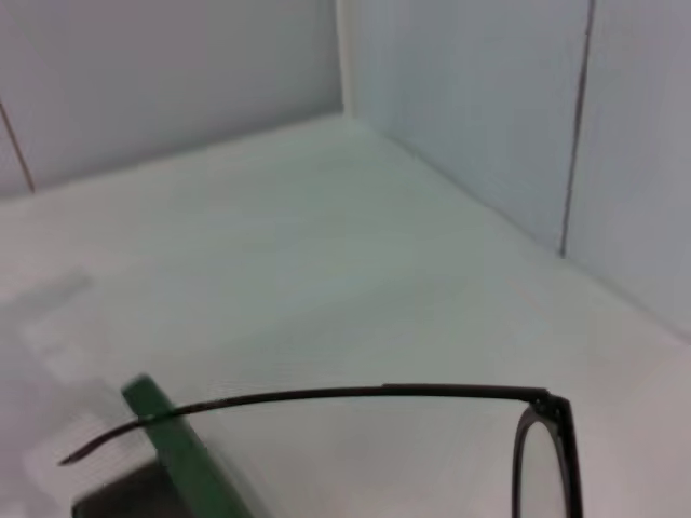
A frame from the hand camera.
### What depth does the camera see the spot at 552,305 at, in cm? Return JSON.
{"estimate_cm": 51.3}

### I'm trying to figure out if the spot at 157,217 or the spot at 333,50 is closer to the camera. Which? Return JSON.
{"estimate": "spot at 157,217"}

### how far away is the spot at 195,251 from the camera in this shot
I need it in cm. Return JSON.
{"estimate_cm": 61.3}

### Distance of the spot at 93,438 from the lens, in cm? Return JSON.
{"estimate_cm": 44.0}

### What's the 3D distance the spot at 315,398 to the spot at 157,217, in cm? Return JSON.
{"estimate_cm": 30.7}

### camera to the spot at 666,328 distance pls
I need it in cm. Return JSON.
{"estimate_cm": 47.9}

